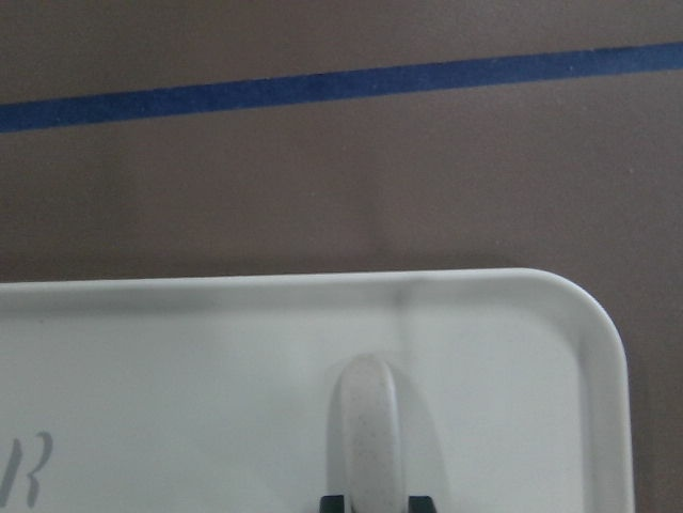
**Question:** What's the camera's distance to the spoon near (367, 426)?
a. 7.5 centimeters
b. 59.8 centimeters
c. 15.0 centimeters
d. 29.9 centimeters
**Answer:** c

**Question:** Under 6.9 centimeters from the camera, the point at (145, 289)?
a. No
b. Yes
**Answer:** a

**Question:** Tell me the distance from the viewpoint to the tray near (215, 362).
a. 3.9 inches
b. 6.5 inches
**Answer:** b

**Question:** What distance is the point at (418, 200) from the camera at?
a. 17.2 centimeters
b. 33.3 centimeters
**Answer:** a

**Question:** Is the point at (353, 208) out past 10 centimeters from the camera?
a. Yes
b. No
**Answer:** a

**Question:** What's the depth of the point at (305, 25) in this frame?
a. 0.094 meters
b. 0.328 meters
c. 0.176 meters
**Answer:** c

